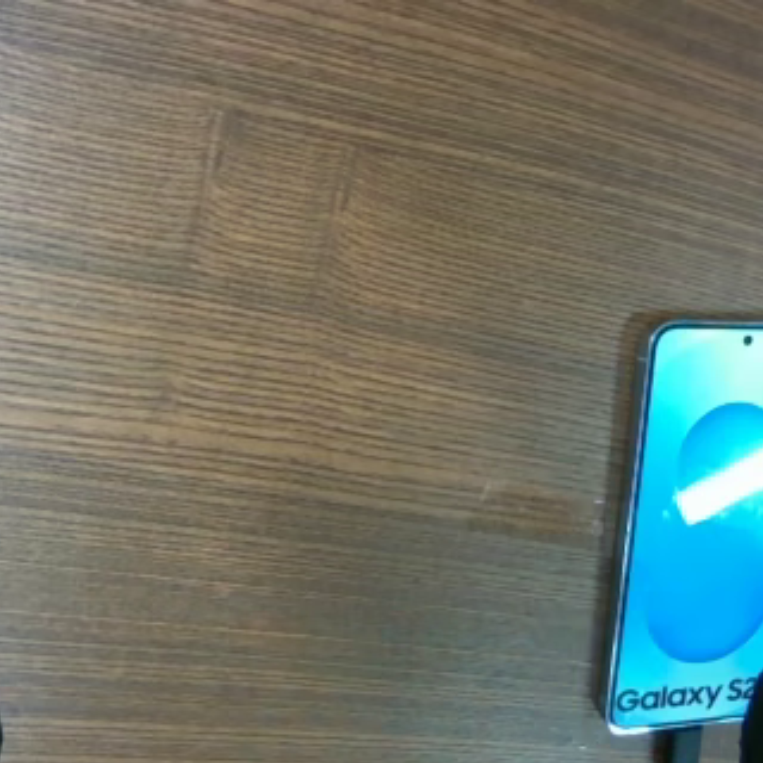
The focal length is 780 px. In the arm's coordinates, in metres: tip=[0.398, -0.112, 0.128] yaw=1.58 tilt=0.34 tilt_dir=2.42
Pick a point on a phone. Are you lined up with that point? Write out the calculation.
Phone: pixel (740, 373)
Where the gripper would land: (269, 450)
Offset right in the picture ~ 0.151 m
Offset up in the picture ~ 0.022 m
Picture right, in the arm's axes = (cos(yaw), sin(yaw)) = (cos(1.58), sin(1.58)) = (-0.009, 1.000)
Picture up, in the arm's axes = (-sin(yaw), cos(yaw)) = (-1.000, -0.009)
Move = offset right * picture right + offset up * picture up = 0.151 * (-0.009, 1.000) + 0.022 * (-1.000, -0.009) = (-0.023, 0.151) m
Target = tip + move = (0.398, -0.112) + (-0.023, 0.151) = (0.375, 0.039) m
Distance to move = sqrt((-0.023)**2 + 0.151**2) = 0.153 m
Lined up (within 0.02 m)? 0.153 >= 0.02, so no
